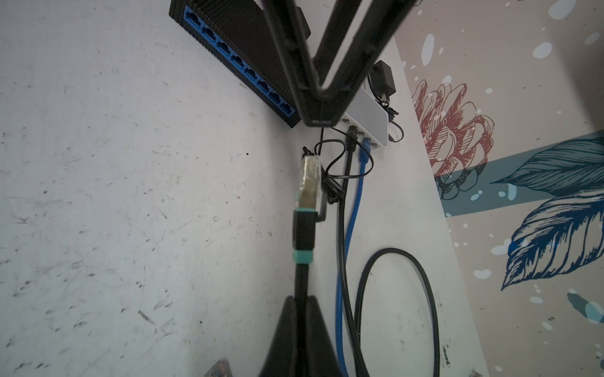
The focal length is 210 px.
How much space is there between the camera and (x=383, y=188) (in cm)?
31.9

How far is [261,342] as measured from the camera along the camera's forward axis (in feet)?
0.528

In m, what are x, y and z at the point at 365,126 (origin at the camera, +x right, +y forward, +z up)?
(0.088, 0.289, 0.075)

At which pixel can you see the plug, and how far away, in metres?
[307,183], 0.090 metres

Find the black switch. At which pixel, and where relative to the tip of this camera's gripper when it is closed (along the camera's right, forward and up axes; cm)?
(225,35), offset (-6.3, 8.5, 16.9)

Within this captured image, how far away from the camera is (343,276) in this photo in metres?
0.216

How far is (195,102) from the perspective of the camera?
0.176m

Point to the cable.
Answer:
(301, 277)

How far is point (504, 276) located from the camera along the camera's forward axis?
15.81 inches

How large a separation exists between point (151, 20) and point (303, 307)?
226 mm

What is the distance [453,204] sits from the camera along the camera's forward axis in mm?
462

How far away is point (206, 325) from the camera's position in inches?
5.62

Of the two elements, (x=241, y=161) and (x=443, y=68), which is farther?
(x=443, y=68)

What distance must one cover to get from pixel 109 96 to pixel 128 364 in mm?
154

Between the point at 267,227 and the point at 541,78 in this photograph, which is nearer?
the point at 267,227

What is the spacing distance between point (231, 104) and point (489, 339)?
60.1 centimetres

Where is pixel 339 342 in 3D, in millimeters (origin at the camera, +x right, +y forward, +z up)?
(36, 200, -139)

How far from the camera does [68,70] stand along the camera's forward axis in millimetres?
132

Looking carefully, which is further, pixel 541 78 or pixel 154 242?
pixel 541 78

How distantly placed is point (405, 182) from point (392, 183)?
1.70 inches
